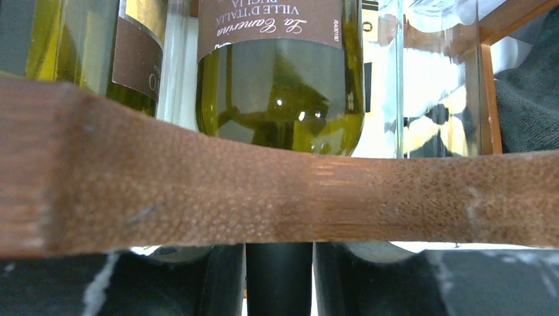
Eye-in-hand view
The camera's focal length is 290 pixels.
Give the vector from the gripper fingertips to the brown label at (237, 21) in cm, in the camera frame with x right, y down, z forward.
[-1.3, -6.3, -5.8]
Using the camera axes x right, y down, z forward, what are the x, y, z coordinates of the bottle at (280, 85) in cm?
[-0.1, -2.3, 8.8]
